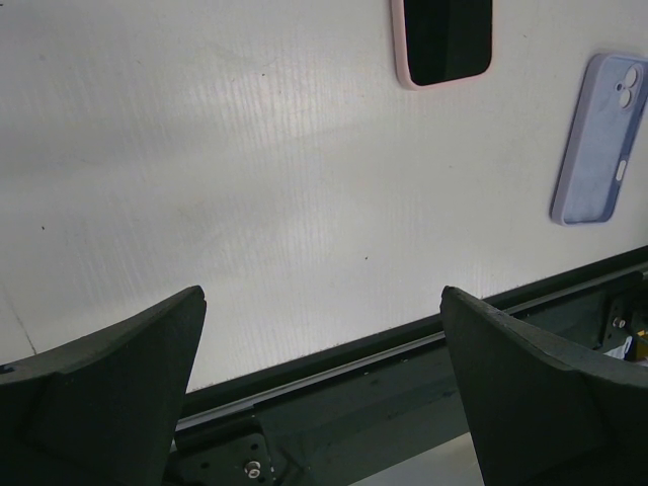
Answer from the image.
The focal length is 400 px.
Input: How far away from the viewer does the pink phone case at (395, 20) sit, in cm? Round it. Number only.
Output: 25
Input: In gripper-forward terms, how far away is the lavender phone case at (605, 124) from the tips, in cm? Round it. Number only.
Output: 24
Input: Is the pink phone case at (395, 20) left or right of the gripper, and by how much, in cm? Round it.
Output: right by 5
Input: am i left of the lavender phone case at (605, 124)
Reply YES or NO.
Output: YES.
